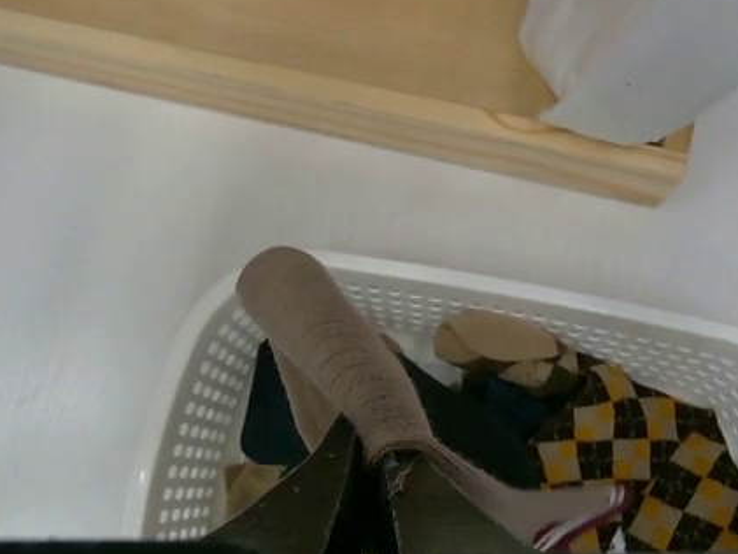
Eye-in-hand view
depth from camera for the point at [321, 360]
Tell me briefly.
The distance between the lens and the point at [321, 360] is 5.8 inches.
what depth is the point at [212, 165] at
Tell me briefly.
The distance from the camera to the point at [212, 165] is 19.1 inches.
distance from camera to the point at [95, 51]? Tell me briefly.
Seen from the camera, the point at [95, 51] lies at a depth of 18.2 inches.
